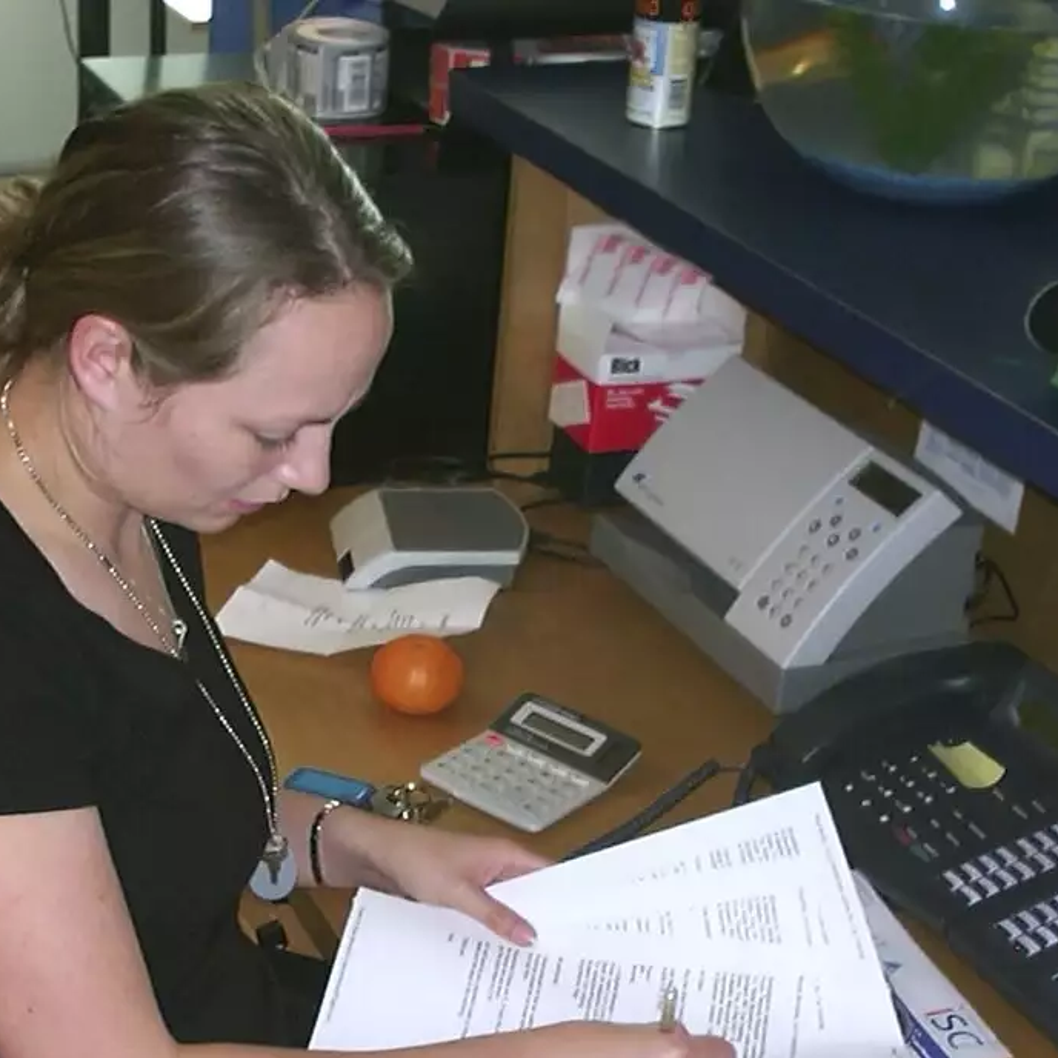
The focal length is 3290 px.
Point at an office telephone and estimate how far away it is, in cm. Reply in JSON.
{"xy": [1054, 858], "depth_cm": 179.4}
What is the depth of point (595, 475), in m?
2.317
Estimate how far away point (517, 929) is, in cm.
178.2
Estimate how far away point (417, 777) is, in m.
1.988
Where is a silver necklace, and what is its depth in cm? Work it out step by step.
Pixel: (173, 645)
Edge pixels: (11, 385), (291, 891)
Size in the image = sqrt((291 - 11)**2 + (891 - 385)**2) = 578 px
Physical size ~ 33.4 cm
Distance from the camera = focal length * physical size / size in the image = 3290 * 33.4 / 578 = 190.1 cm
